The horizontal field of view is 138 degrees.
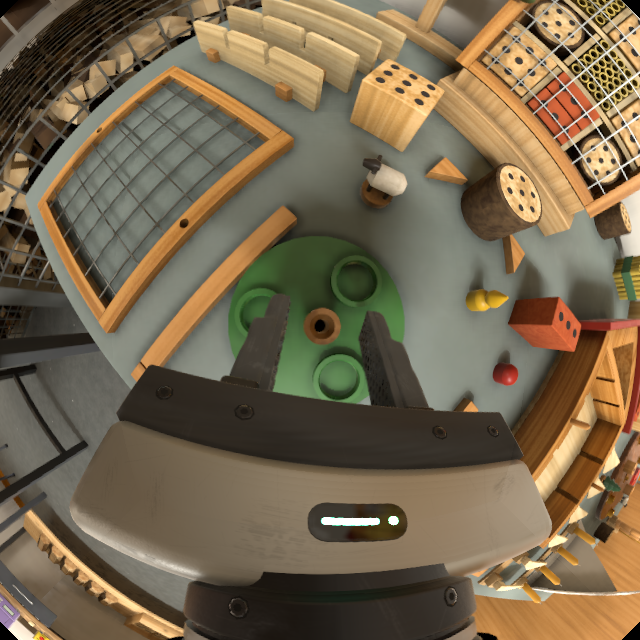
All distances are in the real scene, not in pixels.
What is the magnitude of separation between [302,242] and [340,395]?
4.45 inches

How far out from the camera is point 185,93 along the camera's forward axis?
0.584 ft

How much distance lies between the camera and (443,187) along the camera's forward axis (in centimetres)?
20.1

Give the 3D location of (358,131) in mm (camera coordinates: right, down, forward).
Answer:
(34, -169, 194)

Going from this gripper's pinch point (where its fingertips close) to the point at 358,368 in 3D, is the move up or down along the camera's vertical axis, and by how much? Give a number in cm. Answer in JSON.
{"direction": "down", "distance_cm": 3.5}

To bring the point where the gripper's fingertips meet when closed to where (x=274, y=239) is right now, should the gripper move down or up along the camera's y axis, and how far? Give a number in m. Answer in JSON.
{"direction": "up", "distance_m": 0.055}

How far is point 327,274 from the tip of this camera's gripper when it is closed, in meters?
0.04

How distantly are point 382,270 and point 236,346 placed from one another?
0.387 feet

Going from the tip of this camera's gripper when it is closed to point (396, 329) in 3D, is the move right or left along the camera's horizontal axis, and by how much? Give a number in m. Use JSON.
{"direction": "right", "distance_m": 0.053}

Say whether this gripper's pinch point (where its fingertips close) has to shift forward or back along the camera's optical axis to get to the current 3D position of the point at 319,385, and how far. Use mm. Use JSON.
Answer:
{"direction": "forward", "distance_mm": 25}

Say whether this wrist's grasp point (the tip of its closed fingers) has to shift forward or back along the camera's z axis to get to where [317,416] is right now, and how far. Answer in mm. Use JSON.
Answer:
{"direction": "back", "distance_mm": 92}

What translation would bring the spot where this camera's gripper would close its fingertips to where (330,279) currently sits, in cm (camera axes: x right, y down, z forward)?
(0.4, -2.7, 2.9)

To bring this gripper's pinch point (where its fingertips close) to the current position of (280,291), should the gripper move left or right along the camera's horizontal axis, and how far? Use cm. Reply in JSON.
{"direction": "left", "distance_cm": 3.1}

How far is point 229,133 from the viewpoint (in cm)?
18.4

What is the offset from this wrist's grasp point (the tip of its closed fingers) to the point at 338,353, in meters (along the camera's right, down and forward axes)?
(0.009, 0.025, 0.032)

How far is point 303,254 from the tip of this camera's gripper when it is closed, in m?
0.06

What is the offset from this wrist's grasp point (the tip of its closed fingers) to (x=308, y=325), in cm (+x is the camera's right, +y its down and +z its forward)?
(-1.0, 0.5, 0.5)

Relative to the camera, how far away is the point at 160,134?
17.7 cm

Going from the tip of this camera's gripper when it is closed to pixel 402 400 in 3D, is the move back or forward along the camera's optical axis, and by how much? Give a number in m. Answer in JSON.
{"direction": "back", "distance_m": 0.063}

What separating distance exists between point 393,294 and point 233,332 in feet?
0.39
